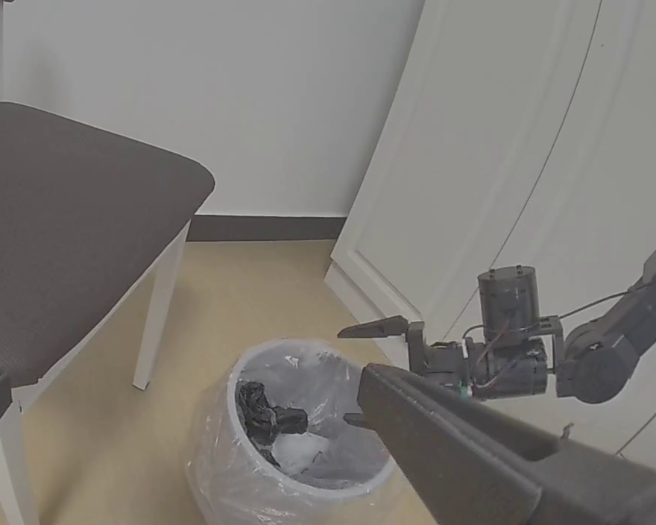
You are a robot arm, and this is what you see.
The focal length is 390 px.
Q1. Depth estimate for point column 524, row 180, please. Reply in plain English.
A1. The camera sees point column 524, row 180 at a depth of 0.718m.

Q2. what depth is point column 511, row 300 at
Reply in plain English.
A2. The camera is separated from point column 511, row 300 by 0.382m.

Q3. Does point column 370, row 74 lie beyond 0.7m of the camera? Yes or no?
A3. yes

